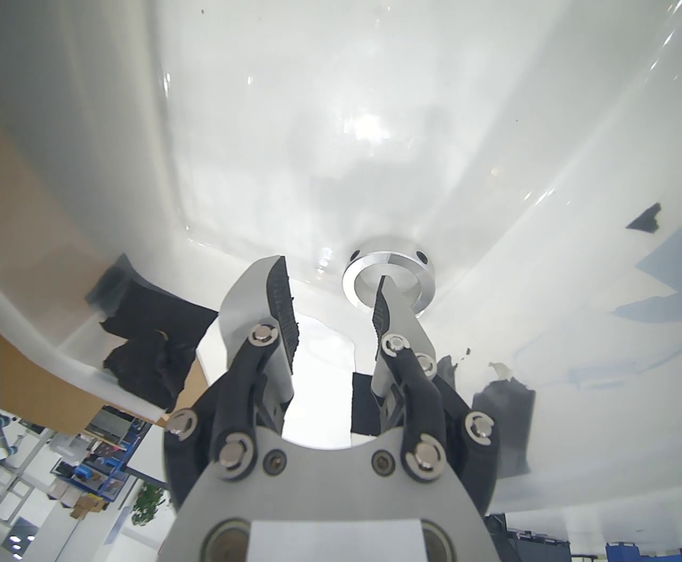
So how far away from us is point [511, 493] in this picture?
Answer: Approx. 76 mm
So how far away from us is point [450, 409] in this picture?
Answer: Approx. 76 mm
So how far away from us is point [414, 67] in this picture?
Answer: Approx. 86 mm
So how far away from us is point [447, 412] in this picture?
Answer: Approx. 75 mm
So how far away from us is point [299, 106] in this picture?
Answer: Approx. 101 mm
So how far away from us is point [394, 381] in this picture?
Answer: Approx. 78 mm
